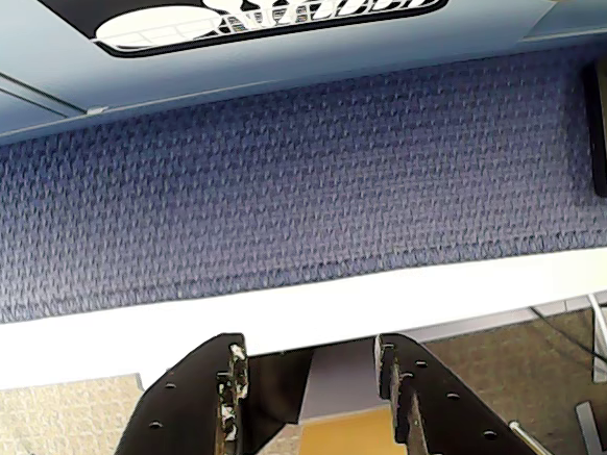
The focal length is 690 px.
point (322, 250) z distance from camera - 27.8 centimetres.
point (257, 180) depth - 27.6 centimetres.
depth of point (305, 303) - 28.8 centimetres.
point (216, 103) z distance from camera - 27.4 centimetres.
